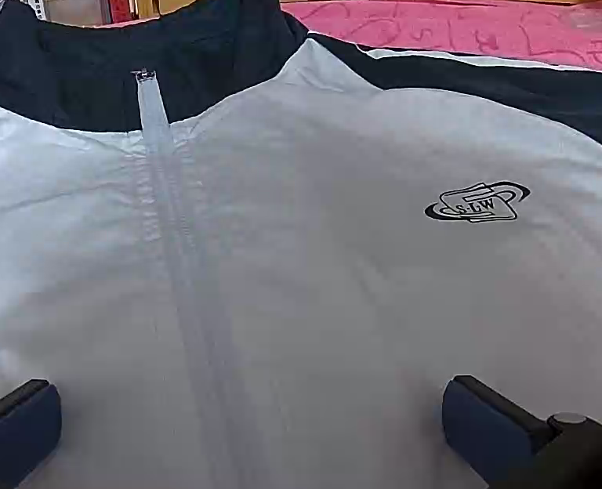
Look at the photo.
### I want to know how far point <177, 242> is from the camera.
Approximately 0.197 meters

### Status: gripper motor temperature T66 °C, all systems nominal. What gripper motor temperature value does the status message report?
T66 °C

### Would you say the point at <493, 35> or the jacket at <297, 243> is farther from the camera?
The point at <493, 35>

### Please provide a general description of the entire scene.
A pale grey or white garment with a dark collar and a dark shoulder panel lies spread out, filling most of the view, with a small black logo on its chest. Patterned pink material is visible behind it. Two dark gripper fingers appear at the lower left and lower right edges.

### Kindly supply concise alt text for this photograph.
A light-coloured jacket with a dark collar is laid out in front of a robotic gripper.

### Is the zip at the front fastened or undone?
Fastened

